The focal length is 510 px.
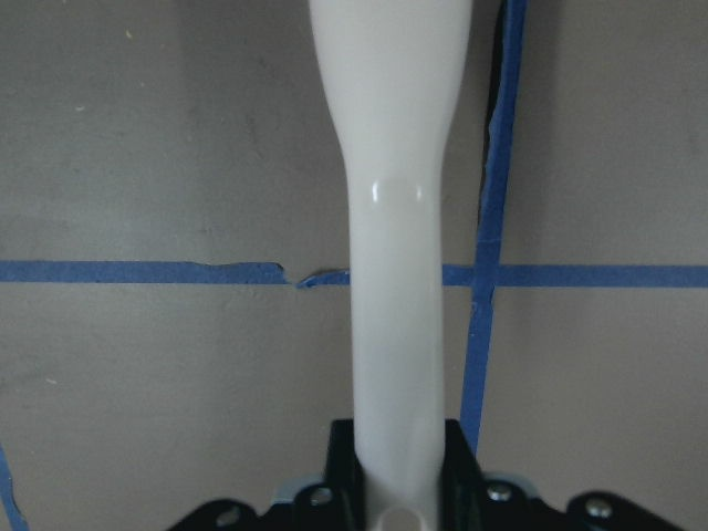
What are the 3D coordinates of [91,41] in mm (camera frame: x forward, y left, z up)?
(180, 93, 80)

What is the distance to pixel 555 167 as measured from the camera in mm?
191

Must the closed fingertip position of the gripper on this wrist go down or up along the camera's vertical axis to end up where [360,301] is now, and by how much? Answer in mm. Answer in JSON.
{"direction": "up", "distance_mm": 49}

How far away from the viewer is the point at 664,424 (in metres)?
0.24

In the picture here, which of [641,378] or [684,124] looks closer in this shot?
[684,124]

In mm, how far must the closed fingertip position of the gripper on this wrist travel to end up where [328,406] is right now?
84

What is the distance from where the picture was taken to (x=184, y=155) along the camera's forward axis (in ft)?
0.64

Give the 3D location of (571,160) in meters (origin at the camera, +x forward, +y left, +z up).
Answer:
(0.190, -0.080, 0.039)

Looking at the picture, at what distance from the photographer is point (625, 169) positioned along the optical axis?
191 millimetres

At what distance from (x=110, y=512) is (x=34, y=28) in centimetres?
23.6

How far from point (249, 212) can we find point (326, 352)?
7.1cm

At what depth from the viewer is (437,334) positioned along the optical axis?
0.422 feet

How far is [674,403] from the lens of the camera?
0.23 metres

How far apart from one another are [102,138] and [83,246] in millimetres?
47

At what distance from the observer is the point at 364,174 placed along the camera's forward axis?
0.13 m

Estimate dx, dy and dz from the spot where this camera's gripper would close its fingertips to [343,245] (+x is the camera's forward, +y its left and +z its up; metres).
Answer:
(0.047, 0.017, 0.067)

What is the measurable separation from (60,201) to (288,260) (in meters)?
0.09

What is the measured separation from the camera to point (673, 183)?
0.19 metres

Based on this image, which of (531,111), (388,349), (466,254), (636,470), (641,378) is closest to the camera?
(388,349)

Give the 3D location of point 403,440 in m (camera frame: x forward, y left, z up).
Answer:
(0.126, -0.012, -0.043)

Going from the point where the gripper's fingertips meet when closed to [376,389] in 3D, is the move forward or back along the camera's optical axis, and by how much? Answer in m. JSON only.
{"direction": "back", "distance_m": 0.033}

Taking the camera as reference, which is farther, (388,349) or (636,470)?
(636,470)

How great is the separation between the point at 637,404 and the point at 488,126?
5.80 inches

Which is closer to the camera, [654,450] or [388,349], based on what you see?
[388,349]

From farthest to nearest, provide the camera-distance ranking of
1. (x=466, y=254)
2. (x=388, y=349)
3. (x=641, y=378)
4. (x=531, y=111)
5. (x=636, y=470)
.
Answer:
(x=636, y=470) > (x=641, y=378) > (x=466, y=254) > (x=531, y=111) > (x=388, y=349)

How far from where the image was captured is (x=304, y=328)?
224 millimetres

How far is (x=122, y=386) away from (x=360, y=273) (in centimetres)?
16.5
